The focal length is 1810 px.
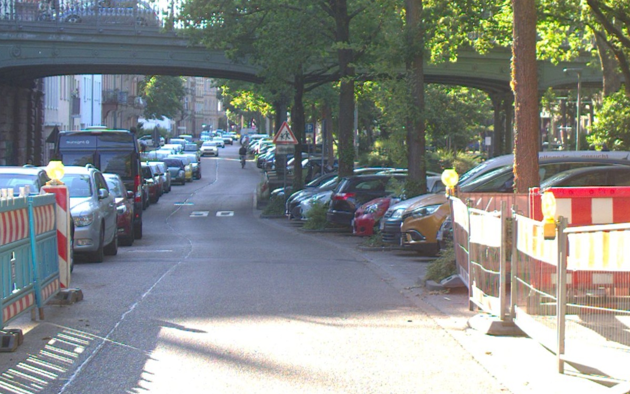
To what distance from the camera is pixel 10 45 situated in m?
61.3

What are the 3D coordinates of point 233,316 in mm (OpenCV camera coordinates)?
(-747, 1078, 16511)

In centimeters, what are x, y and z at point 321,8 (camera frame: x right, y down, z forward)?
(17, -497, 4786)

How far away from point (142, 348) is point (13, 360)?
1189 millimetres

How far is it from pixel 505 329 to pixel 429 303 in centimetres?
367

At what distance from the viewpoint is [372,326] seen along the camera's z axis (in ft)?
52.0

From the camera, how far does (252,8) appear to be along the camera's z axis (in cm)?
4983

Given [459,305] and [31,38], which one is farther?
[31,38]

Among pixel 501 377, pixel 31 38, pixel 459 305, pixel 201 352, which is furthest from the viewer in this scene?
pixel 31 38

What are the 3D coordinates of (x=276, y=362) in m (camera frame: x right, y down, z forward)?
(-0.27, 1.17, 12.93)

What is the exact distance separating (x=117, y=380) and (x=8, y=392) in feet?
3.07

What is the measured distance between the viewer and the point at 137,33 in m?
64.2

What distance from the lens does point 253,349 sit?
13.7m

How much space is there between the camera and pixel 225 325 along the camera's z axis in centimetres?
1565

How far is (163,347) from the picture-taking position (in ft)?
44.9

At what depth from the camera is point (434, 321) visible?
16518 mm

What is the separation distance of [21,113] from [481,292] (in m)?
46.8

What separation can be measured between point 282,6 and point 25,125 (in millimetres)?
21777

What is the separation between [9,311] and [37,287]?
1518 mm

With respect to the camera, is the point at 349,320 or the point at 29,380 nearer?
the point at 29,380

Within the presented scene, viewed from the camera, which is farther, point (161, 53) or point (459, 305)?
point (161, 53)

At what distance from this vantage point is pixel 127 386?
11.3 meters

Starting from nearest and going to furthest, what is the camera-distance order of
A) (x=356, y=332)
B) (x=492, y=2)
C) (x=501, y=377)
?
1. (x=501, y=377)
2. (x=356, y=332)
3. (x=492, y=2)
